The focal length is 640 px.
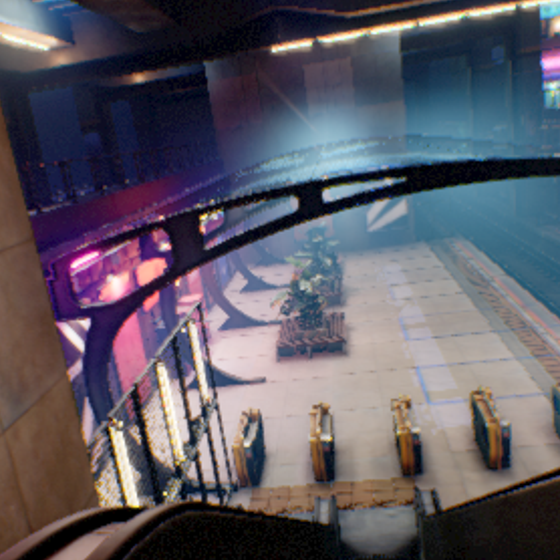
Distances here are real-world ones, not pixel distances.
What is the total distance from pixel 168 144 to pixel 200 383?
53334 millimetres

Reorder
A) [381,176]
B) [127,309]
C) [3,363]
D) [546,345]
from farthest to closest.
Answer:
[546,345] → [127,309] → [381,176] → [3,363]

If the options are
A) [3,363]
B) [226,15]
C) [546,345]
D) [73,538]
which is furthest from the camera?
[226,15]

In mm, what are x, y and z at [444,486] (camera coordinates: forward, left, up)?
(14568, -3729, -4767)

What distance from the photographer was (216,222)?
28.6 metres

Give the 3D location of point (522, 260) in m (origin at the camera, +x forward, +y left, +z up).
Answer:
(39.95, -14.58, 1.00)

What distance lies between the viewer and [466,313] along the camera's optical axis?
2716 cm

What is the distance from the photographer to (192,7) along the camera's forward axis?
105ft

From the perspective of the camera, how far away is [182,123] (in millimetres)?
63336

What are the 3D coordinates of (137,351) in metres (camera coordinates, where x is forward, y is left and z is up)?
(21.57, 4.87, -2.48)

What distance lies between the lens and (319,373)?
22.6 metres

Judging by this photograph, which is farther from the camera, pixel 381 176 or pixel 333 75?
pixel 333 75

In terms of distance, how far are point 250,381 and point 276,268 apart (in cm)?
1996

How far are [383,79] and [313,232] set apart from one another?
15.3 m

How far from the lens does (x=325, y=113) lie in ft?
140

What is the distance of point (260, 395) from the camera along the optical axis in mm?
21316

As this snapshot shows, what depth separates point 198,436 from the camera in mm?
13041

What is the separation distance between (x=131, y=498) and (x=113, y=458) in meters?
0.74

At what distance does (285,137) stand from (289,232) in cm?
618

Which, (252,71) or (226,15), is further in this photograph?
(252,71)

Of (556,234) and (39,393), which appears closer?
(39,393)

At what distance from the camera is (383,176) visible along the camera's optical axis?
13.7m

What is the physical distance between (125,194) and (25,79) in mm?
16249
